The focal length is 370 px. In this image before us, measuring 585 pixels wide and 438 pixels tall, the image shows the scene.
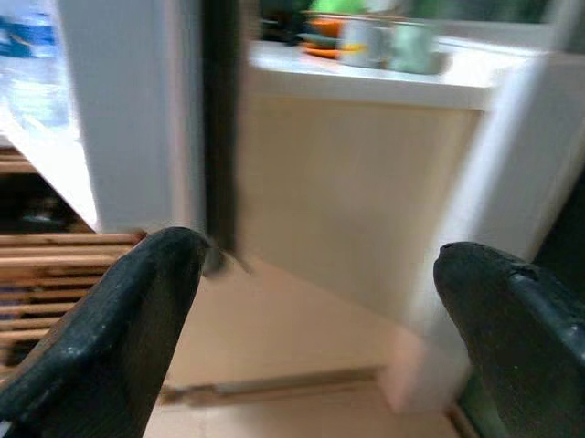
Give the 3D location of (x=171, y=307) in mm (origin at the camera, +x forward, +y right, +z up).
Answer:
(80, -26, -20)

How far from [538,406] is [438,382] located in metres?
0.906

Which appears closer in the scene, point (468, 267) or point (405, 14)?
point (468, 267)

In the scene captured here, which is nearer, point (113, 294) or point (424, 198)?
point (113, 294)

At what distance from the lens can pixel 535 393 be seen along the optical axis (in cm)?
6.6

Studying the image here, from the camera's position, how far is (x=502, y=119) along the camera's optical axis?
21.65 inches

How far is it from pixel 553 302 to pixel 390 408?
969 mm

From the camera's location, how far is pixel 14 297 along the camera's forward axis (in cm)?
83.7

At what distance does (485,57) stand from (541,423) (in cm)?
60.5

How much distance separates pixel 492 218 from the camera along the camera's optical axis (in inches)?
24.57

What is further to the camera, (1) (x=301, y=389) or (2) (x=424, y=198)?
(1) (x=301, y=389)

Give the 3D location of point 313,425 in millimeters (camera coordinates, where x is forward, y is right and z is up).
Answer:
(847, 48, -485)

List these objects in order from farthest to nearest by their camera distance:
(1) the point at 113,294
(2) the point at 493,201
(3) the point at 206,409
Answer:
(3) the point at 206,409 > (2) the point at 493,201 > (1) the point at 113,294

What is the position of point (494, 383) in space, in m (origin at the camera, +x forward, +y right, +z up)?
(0.076, 0.041, -0.035)

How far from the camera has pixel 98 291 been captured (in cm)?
6.5

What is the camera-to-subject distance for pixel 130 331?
62 millimetres

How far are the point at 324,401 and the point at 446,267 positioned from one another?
91.6cm

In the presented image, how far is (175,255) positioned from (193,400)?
93.9cm

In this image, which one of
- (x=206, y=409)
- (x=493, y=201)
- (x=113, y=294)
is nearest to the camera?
(x=113, y=294)

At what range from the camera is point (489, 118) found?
1.816 ft

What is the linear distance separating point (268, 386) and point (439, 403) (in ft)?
1.374

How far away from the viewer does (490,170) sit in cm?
58.2

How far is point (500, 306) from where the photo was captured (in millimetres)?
73
